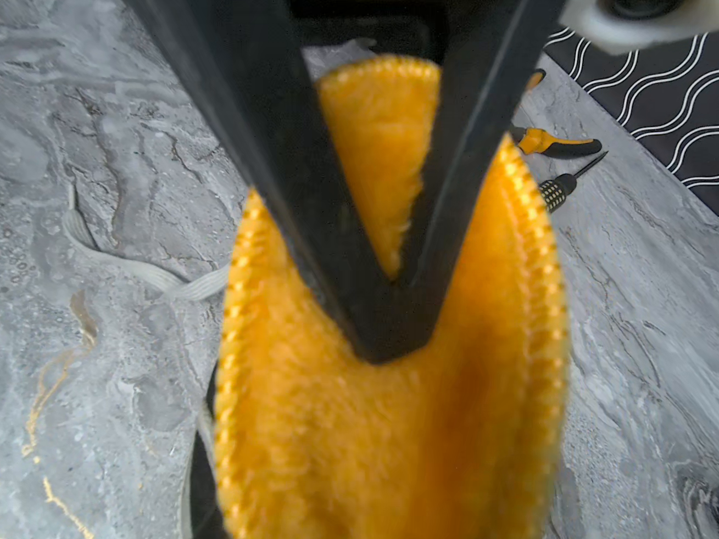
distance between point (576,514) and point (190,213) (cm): 30.3
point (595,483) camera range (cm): 25.4
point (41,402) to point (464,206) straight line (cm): 21.0
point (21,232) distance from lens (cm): 19.6
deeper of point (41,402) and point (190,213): point (190,213)
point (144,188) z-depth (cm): 22.7
